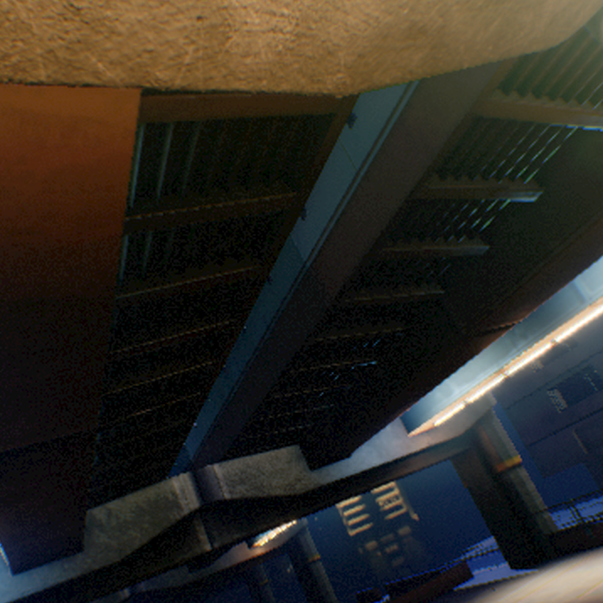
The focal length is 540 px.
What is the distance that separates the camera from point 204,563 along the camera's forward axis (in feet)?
130

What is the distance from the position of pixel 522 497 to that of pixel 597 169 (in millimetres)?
19709

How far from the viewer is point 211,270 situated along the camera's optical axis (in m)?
9.59

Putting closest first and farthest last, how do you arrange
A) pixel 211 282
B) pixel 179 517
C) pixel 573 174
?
pixel 211 282 → pixel 573 174 → pixel 179 517

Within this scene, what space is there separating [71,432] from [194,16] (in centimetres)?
752

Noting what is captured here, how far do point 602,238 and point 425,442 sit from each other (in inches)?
587

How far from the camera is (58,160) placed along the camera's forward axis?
4416 millimetres

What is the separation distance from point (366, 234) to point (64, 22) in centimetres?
869

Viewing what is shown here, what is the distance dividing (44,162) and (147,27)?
6.16ft

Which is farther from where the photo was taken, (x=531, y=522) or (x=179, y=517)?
(x=531, y=522)

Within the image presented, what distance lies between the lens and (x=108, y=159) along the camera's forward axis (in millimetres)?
4617

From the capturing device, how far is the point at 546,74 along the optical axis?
30.8 feet

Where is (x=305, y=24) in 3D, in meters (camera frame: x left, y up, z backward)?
(-0.02, 1.54, -3.38)

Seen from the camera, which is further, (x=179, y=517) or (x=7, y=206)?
(x=179, y=517)

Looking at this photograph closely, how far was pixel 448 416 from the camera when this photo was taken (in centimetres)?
2474

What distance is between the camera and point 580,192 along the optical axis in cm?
1098

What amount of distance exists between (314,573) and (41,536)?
37002 millimetres

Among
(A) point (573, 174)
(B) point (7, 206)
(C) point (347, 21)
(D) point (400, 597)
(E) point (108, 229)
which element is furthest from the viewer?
(D) point (400, 597)

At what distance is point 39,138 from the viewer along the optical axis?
4195 mm

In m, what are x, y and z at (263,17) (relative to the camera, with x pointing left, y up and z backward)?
(0.21, 1.51, -3.23)

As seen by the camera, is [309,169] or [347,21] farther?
[309,169]

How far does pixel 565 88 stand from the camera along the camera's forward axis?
9599mm

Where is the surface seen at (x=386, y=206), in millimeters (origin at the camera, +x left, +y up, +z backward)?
(-1573, 1671, -10533)
